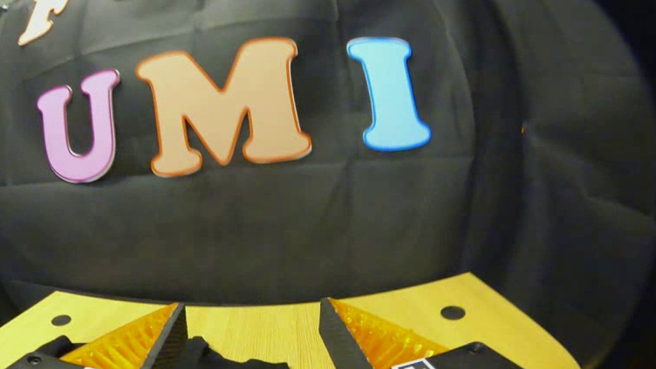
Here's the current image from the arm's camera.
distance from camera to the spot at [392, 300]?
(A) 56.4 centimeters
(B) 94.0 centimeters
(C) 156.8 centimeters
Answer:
(A)
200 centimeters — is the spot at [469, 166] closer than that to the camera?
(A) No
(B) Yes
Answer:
(B)
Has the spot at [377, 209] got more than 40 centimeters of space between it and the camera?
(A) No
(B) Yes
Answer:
(B)
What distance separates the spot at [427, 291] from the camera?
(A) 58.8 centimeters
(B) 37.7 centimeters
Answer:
(A)
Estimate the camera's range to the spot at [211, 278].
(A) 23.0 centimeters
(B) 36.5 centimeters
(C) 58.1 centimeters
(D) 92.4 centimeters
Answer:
(C)
